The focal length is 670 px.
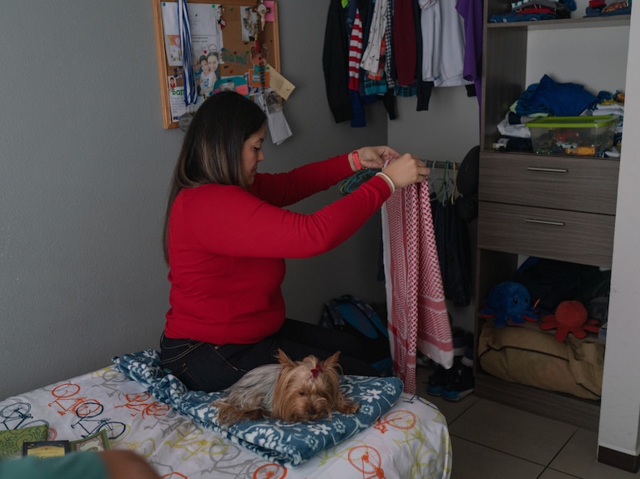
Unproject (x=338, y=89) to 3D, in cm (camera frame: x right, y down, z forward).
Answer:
(9, -73, 322)

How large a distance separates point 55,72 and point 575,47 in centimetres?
211

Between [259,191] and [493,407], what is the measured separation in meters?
1.47

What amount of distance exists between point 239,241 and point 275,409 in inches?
17.8

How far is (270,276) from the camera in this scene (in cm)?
204

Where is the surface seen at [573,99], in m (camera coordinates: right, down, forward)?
(1.04, -0.58, 2.73)

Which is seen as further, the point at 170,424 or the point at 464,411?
the point at 464,411

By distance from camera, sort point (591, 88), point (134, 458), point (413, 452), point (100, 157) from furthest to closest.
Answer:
point (591, 88) > point (100, 157) > point (413, 452) > point (134, 458)

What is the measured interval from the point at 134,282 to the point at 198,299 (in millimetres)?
693

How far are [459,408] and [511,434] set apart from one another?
0.28 metres

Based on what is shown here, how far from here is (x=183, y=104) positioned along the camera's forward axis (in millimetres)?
2637

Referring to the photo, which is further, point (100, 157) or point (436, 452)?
point (100, 157)

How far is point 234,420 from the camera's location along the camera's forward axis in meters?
1.69

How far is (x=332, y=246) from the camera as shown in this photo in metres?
1.86

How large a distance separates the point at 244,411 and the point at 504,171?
1577mm

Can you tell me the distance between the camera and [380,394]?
1805 millimetres

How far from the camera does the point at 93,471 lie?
0.72 meters

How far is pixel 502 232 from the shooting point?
2794 mm

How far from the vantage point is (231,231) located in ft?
5.91

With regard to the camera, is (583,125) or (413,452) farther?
(583,125)

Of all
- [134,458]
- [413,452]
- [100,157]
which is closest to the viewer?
[134,458]

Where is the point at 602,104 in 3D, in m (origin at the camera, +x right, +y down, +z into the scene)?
(1.13, -0.54, 2.66)

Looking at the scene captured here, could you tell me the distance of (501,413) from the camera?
288cm
